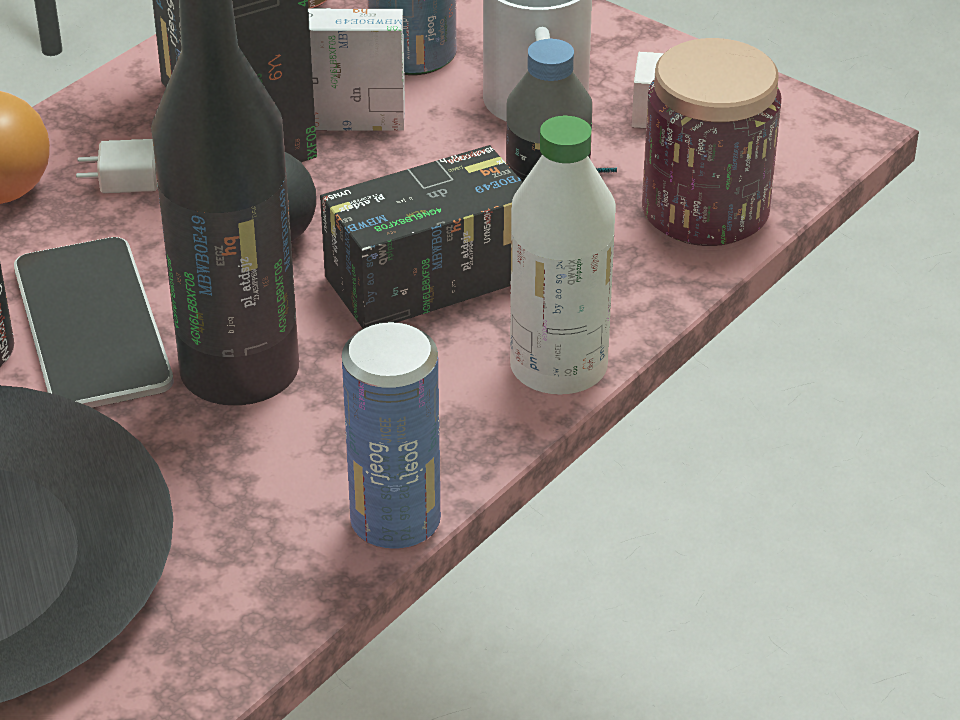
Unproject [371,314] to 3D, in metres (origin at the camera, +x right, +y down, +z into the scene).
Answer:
(-0.070, -0.029, 1.441)

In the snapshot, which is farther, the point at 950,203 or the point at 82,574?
the point at 950,203

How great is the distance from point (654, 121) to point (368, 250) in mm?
216

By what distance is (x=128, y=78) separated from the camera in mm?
1672

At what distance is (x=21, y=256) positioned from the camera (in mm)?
1496

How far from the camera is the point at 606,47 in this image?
1.704m

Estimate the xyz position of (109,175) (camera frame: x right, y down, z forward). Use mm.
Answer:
(-256, -127, 1550)

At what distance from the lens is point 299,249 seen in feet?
4.972

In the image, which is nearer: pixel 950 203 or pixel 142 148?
pixel 142 148

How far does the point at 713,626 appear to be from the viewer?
224.3 centimetres

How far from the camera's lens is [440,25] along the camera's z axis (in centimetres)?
165.1

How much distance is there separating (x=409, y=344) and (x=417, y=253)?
0.666 feet

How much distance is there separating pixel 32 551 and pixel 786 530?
1201 millimetres

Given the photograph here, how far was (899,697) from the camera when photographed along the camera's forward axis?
7.128ft

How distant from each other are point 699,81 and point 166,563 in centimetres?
47.1

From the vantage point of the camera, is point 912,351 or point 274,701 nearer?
point 274,701

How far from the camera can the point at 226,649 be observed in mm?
1243
